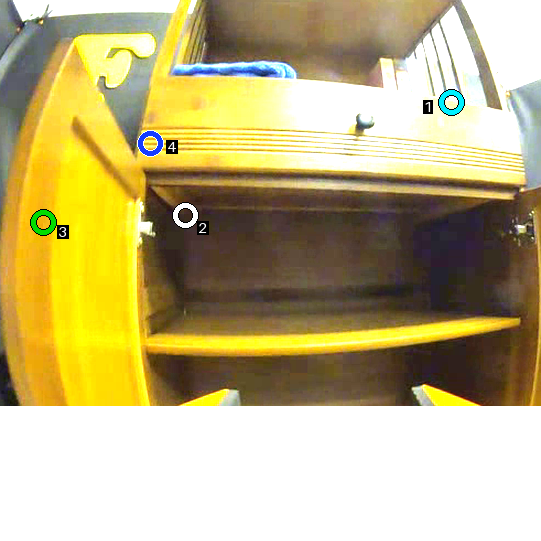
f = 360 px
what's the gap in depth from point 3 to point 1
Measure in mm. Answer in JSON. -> {"value_mm": 317}
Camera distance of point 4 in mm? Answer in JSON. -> {"value_mm": 417}
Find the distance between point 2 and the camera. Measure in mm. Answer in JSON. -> {"value_mm": 757}
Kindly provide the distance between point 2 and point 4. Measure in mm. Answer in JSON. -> {"value_mm": 360}
